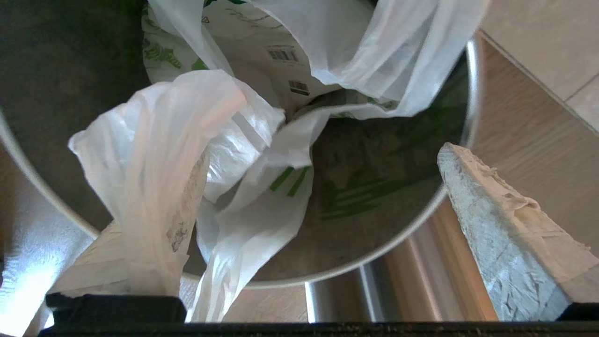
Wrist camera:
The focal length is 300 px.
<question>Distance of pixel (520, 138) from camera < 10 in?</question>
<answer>no</answer>
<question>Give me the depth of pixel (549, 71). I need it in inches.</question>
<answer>It's roughly 17.7 in from the lens.</answer>
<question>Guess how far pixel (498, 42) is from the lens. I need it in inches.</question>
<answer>16.4 in.</answer>
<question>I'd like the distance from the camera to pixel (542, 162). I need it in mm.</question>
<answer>The depth is 562 mm.</answer>
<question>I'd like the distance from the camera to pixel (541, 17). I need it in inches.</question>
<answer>15.8 in, roughly.</answer>
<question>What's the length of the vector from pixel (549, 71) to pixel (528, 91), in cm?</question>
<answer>Looks like 3.6 cm.</answer>
